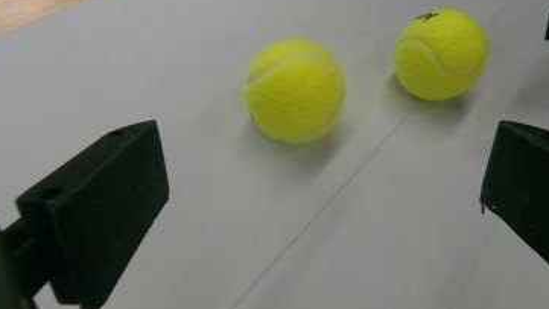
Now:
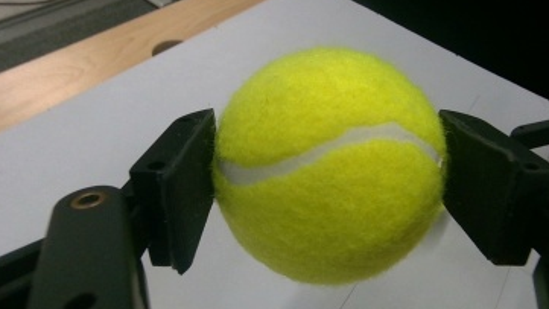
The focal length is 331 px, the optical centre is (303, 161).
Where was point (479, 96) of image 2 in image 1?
[513, 2]
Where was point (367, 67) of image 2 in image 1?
moved
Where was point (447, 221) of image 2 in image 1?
[467, 113]
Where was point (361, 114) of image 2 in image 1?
moved
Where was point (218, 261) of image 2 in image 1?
[224, 136]
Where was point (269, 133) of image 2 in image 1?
moved
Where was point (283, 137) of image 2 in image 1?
moved
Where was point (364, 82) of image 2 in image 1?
moved
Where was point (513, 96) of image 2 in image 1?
out of view
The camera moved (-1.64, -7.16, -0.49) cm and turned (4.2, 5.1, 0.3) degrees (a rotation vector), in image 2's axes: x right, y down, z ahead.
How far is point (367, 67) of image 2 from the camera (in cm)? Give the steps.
In image 1: it moved, so can't triangulate
Estimated depth ~ 7.0 cm
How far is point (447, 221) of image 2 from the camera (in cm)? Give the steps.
In image 1: (467, 113)
Lens distortion: small
Corrected for the turn = (467, 113) rotated by (-4.2, -5.1, -0.3) degrees = (430, 138)
Disparity in y = 138 - 221 = -83 px
Pixels from centre = 138 - 161 = -23 px
Depth = (focal length * move down - pixels from centre * move ahead) / disparity = (331 * (-7.16) - (-23) * (-0.49)) / (-83) = (-2369.96 - 11.27) / (-83) = -2381.23 / (-83) = 28.7 cm
